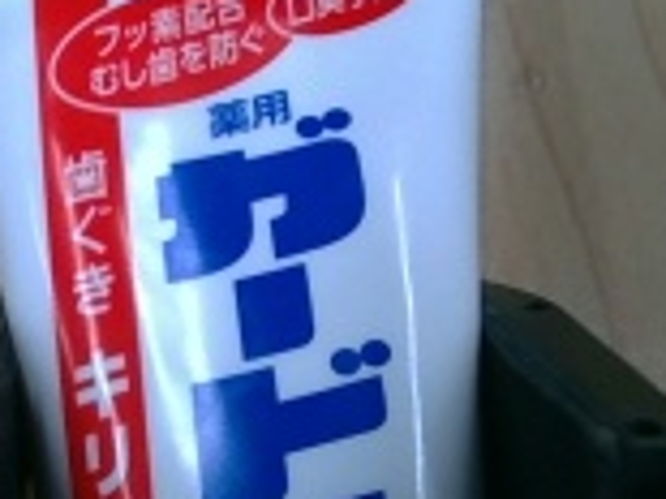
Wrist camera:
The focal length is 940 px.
**Say the depth of pixel [88, 221]. I need it in m. Round it. Format: JSON**
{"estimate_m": 0.07}

**how far away is pixel [500, 415] from the camera in this shot
I need it in m. Round it. Format: JSON**
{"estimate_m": 0.08}

**I'd like the distance from the camera to pixel [307, 187]. I need it in m. Round it. Format: JSON**
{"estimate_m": 0.07}

**Report the point-to-point distance between pixel [161, 316] and pixel [500, 415]. I need it in m. Round it. Format: JSON**
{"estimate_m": 0.03}

**Estimate the camera's range to the tube seen at [264, 303]. I need it in m. Round it. Format: JSON**
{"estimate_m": 0.07}

